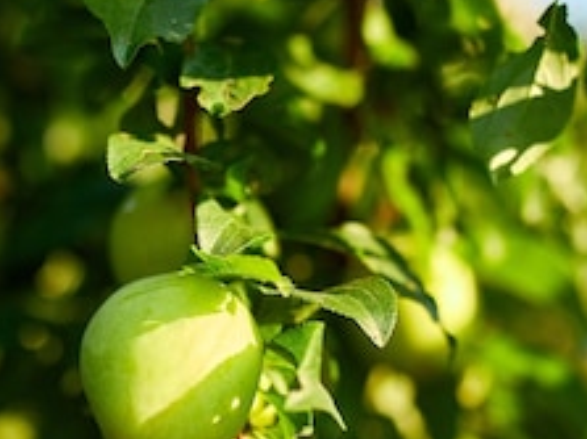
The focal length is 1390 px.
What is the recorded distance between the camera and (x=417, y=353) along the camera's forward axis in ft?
2.79

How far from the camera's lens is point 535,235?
0.92 meters

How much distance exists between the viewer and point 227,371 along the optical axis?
527mm

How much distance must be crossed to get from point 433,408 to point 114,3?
37 cm

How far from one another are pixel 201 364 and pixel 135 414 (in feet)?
0.11

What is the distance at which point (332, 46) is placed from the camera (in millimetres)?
838

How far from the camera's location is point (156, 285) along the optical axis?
555 millimetres

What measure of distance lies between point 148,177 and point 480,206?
0.20 m

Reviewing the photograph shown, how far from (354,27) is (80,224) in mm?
210

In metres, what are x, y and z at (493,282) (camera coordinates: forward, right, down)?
(0.96, 0.13, 0.04)

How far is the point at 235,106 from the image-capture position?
571 mm

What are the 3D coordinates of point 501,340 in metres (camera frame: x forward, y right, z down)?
(0.94, 0.14, 0.08)

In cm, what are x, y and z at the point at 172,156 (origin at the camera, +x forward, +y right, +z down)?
(54, -5, -2)

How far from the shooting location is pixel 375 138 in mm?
784

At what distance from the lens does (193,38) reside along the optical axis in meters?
0.65

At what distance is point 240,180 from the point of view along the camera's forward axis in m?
0.60

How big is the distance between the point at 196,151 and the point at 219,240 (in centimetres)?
10
